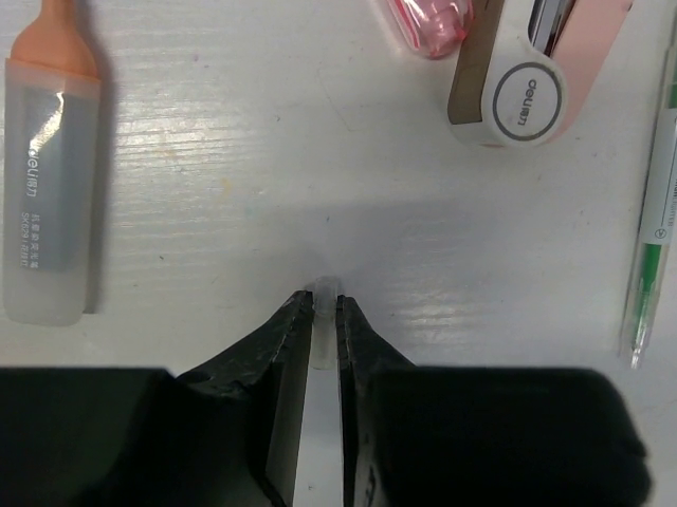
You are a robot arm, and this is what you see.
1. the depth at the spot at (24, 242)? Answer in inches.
Relative to the camera, the spot at (24, 242) sits at a depth of 5.1 inches.
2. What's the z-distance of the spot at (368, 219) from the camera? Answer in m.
Measured from the camera, the spot at (368, 219) is 0.139 meters away.
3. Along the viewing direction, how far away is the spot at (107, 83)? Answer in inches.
Seen from the camera, the spot at (107, 83) lies at a depth of 4.7 inches.
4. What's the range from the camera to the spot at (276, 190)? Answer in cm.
Measured from the camera, the spot at (276, 190) is 13.3 centimeters away.
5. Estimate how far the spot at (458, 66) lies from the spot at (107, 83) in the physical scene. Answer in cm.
The spot at (458, 66) lies at a distance from the spot at (107, 83) of about 10.4 centimeters.
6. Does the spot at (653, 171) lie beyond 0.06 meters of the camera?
Yes
